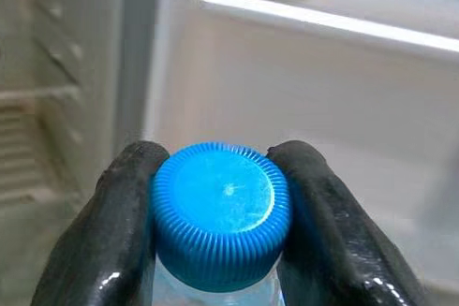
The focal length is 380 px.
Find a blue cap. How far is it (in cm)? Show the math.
Location: (220, 196)
Endpoints: (221, 143), (221, 291)
Apparent span = 291 - 143 = 148 px
True span ≈ 3.1 cm
Distance from the camera = focal length * true span / apparent span = 380 * 3.1 / 148 = 8.0 cm
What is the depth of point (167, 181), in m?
0.079
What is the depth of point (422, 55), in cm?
26.7
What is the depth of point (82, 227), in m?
0.065
